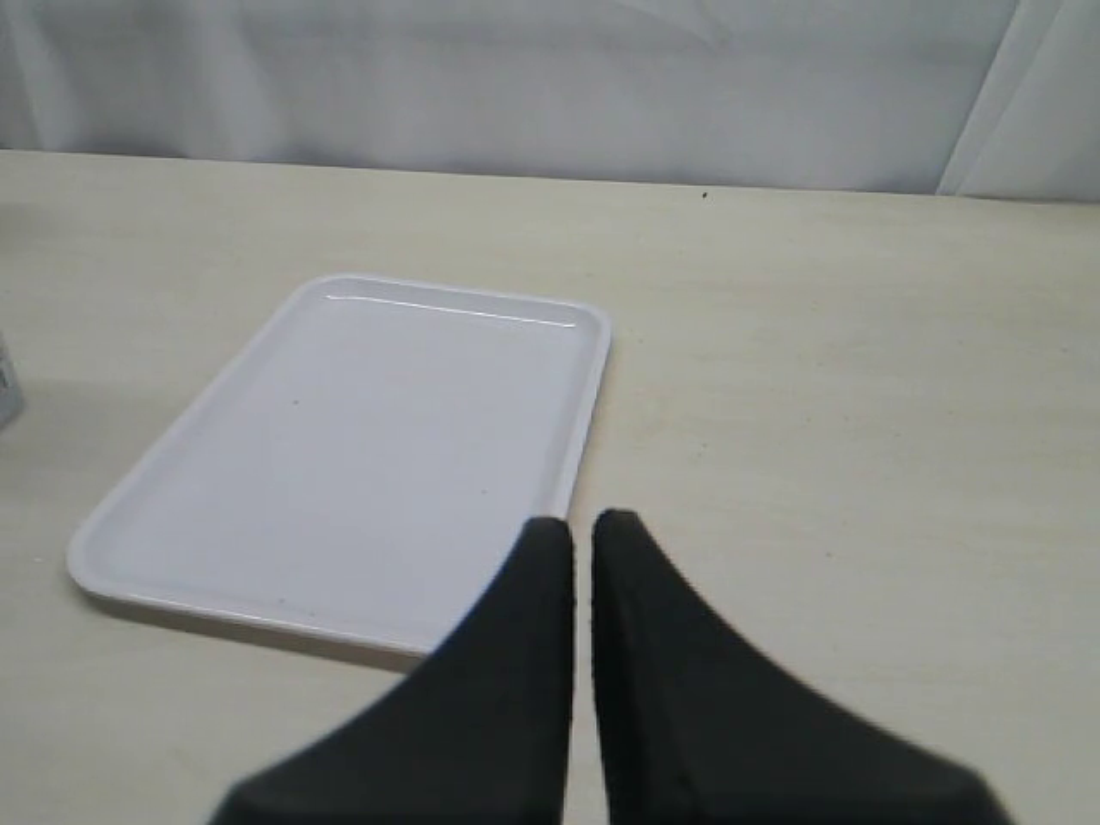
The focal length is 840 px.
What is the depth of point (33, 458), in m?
0.405
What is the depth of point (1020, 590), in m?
0.353
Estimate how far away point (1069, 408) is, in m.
0.454
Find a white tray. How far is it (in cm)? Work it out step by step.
Location: (346, 488)
Opposite edges: (175, 422), (570, 492)
Apparent span = sqrt((570 - 175)**2 + (492 - 422)**2) = 401 px
Physical span ~ 19.6 cm
Depth = focal length * physical span / apparent span = 840 * 19.6 / 401 = 41.1 cm
